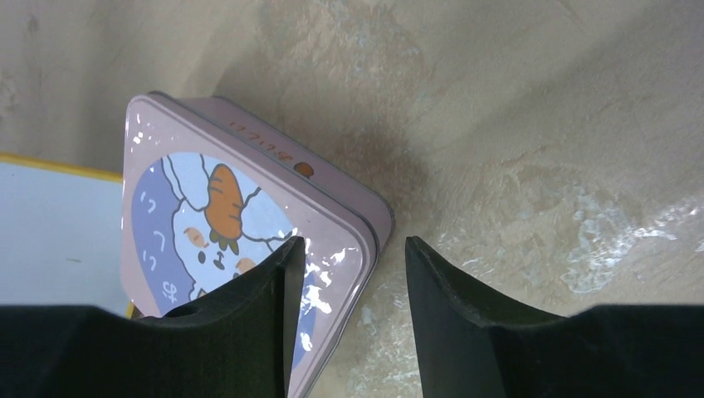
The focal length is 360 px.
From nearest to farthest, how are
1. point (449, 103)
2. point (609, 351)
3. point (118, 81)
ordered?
point (609, 351)
point (449, 103)
point (118, 81)

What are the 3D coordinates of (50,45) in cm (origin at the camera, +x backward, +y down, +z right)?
(-36.8, -16.5, -31.8)

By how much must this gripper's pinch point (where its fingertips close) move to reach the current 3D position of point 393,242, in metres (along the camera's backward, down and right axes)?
(-0.089, 0.010, 0.025)

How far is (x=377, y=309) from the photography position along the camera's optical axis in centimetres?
25.9

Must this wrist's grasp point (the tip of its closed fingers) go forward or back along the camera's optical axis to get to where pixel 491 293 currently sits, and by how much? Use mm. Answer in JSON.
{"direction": "back", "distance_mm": 64}

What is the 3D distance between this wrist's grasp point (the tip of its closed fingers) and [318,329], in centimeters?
8.3

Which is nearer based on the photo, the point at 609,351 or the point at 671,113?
the point at 609,351

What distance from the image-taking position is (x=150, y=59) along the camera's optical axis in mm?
302

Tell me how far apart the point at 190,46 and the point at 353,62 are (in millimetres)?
145

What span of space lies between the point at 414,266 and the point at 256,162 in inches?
4.43

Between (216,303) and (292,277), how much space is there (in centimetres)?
3.9

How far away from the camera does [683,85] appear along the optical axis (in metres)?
0.15

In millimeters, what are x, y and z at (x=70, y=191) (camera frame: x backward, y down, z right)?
(-276, -10, -223)

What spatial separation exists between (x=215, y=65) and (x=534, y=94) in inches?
8.74

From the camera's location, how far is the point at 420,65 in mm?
201

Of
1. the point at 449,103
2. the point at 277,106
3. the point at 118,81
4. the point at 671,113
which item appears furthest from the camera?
the point at 118,81

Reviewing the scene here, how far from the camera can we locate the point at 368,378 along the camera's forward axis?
281 millimetres

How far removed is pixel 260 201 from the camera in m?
0.20

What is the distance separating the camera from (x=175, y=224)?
0.786 ft

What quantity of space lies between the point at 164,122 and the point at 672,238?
27.2 centimetres

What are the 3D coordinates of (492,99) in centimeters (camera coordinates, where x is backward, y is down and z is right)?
(-18.8, -5.6, 7.0)

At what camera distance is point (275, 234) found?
7.97 inches

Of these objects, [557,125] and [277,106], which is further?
[277,106]

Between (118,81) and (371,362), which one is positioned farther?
(118,81)

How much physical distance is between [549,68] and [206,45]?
0.23 metres

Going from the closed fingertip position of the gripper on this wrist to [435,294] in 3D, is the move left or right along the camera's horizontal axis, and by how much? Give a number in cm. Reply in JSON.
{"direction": "right", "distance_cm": 2.1}

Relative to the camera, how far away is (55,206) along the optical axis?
0.28 meters
